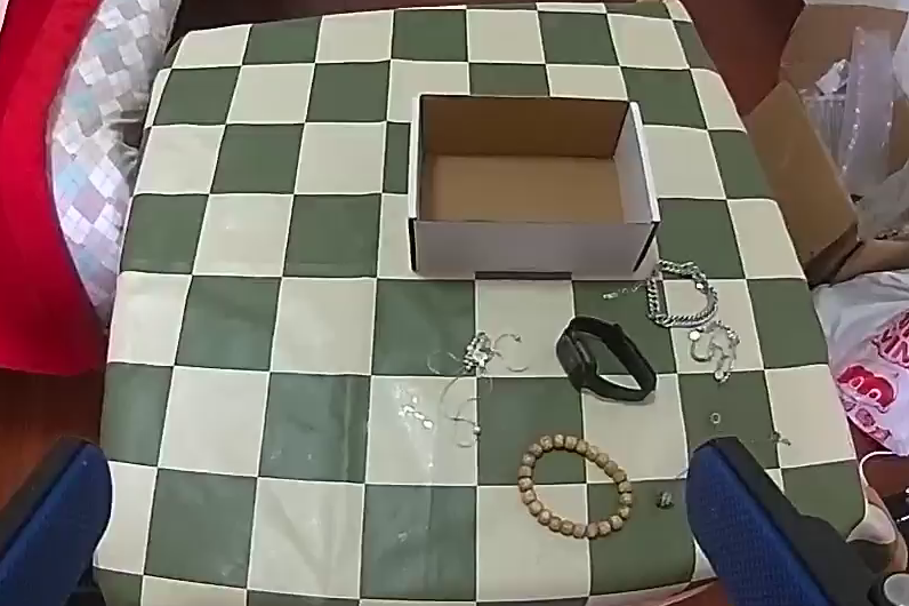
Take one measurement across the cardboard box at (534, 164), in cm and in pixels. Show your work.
Real span ≈ 14.2 cm
Edges: (532, 275), (536, 97)
Span in the image = √((536 - 532)² + (275 - 97)²) = 178 px
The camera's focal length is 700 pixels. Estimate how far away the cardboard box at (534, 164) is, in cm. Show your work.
Depth = focal length × real span / span in the image = 700 × 14.2 / 178 = 55.8 cm
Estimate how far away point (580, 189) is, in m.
0.568
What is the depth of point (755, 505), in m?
0.087
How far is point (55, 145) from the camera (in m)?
0.590
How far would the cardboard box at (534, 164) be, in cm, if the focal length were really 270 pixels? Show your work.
Depth = focal length × real span / span in the image = 270 × 14.2 / 178 = 21.5 cm
